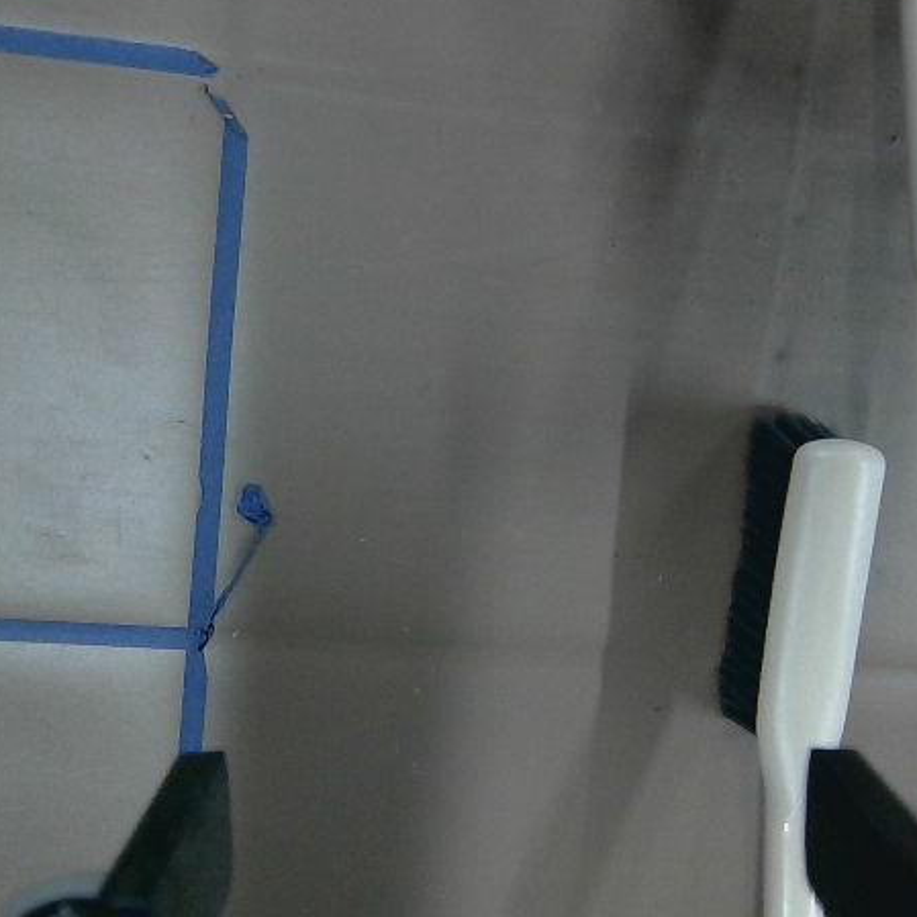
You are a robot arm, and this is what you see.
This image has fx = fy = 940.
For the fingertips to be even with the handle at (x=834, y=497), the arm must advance 22 centimetres.
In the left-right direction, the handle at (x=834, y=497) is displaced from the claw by 14 centimetres right.
